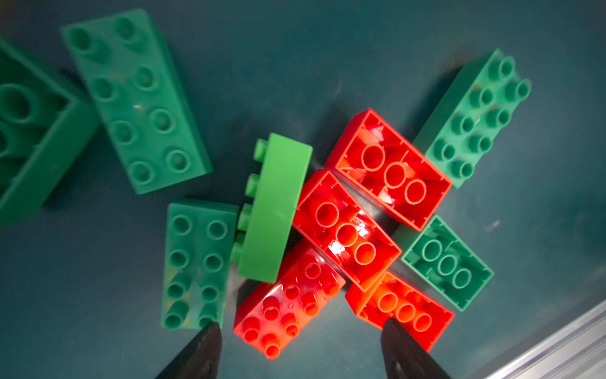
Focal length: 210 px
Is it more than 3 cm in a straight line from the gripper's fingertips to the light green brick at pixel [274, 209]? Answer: yes
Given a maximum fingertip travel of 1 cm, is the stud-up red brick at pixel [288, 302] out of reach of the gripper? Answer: yes
